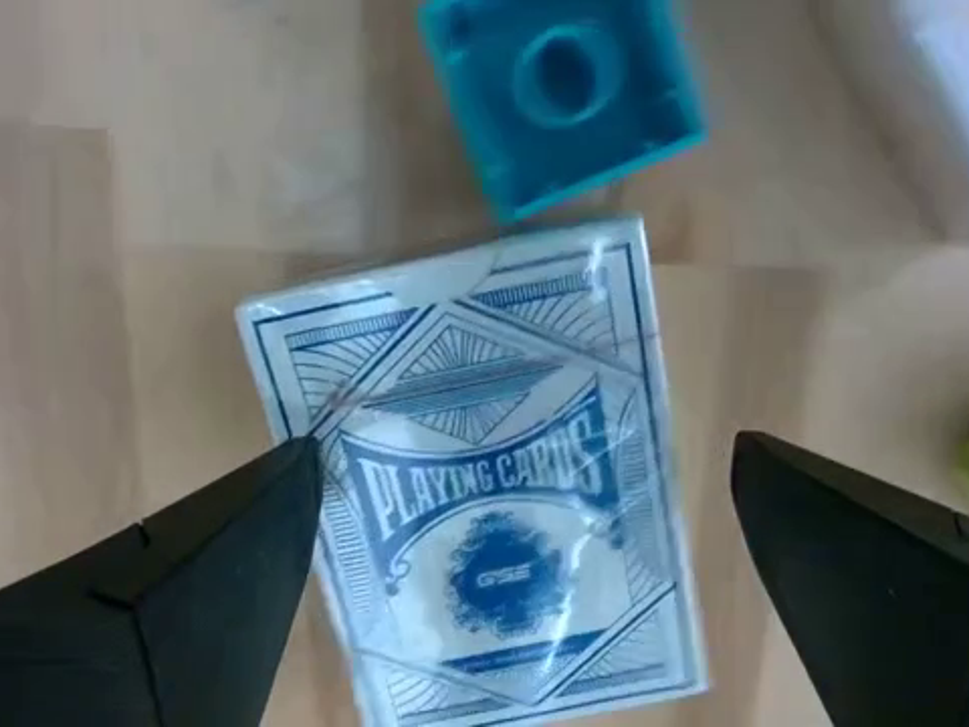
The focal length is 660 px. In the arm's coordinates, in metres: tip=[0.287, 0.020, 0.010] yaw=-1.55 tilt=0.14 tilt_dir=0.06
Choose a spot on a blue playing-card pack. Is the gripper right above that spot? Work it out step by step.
Blue playing-card pack: pixel (483, 485)
Where the gripper would land: (541, 470)
Error right in the picture ≈ -0.010 m
Error up in the picture ≈ -0.003 m
Picture right, in the arm's axes = (cos(yaw), sin(yaw)) = (cos(-1.55), sin(-1.55)) = (0.021, -1.000)
Picture up, in the arm's axes = (-sin(yaw), cos(yaw)) = (1.000, 0.021)
Move = error right × picture right + error up × picture up = -0.010 × (0.021, -1.000) + (-0.003) × (1.000, 0.021) = (-0.003, 0.010) m
Target = tip + move = (0.287, 0.020) + (-0.003, 0.010) = (0.284, 0.030) m
Length of the move = √((-0.003)² + 0.010²) = 0.010 m
Lined up (within 0.02 m)? 0.010 < 0.02, so yes
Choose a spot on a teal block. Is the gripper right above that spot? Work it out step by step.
Teal block: pixel (566, 91)
Where the gripper would land: (541, 470)
Error right in the picture ≈ 0.002 m
Error up in the picture ≈ 0.058 m
Picture right, in the arm's axes = (cos(yaw), sin(yaw)) = (cos(-1.55), sin(-1.55)) = (0.021, -1.000)
Picture up, in the arm's axes = (-sin(yaw), cos(yaw)) = (1.000, 0.021)
Move = error right × picture right + error up × picture up = 0.002 × (0.021, -1.000) + 0.058 × (1.000, 0.021) = (0.058, -0.001) m
Target = tip + move = (0.287, 0.020) + (0.058, -0.001) = (0.345, 0.019) m
Length of the move = √(0.058² + (-0.001)²) = 0.058 m
Lined up (within 0.02 m)? 0.058 ≥ 0.02, so no
